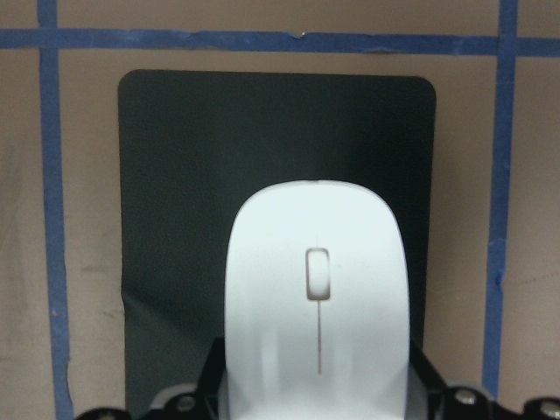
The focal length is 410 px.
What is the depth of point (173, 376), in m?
0.226
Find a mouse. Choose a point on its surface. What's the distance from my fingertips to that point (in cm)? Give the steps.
Where the fingertips would meet: pixel (311, 356), depth ≈ 16.0 cm
Mouse: pixel (318, 324), depth ≈ 13.1 cm
Ahead = object depth - fingertip depth = 13.1 - 16.0 = -2.9 cm
Right of the fingertips ≈ 0.0 cm
Down from the fingertips ≈ -2.1 cm
Total distance = √(ahead² + right² + down²) = √((-2.9)² + 0.0² + (-2.1)²) = 3.6 cm
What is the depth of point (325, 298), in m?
0.131
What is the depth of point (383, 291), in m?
0.131
